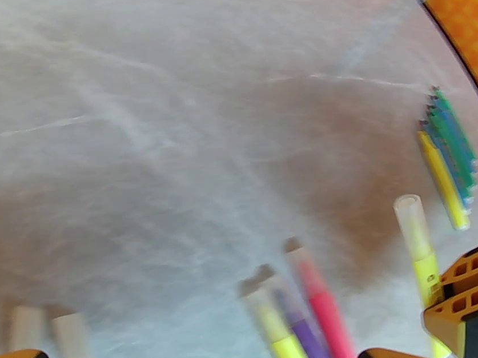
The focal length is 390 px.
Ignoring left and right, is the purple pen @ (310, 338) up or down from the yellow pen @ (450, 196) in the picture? Down.
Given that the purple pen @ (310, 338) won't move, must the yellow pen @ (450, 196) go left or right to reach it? Left.
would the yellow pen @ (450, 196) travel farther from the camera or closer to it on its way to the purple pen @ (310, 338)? Closer.
